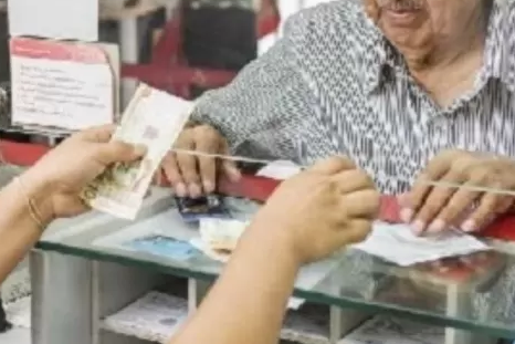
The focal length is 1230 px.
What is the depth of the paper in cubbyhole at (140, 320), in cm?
127.6
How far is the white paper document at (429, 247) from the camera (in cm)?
111.8
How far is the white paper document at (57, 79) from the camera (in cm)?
127.4
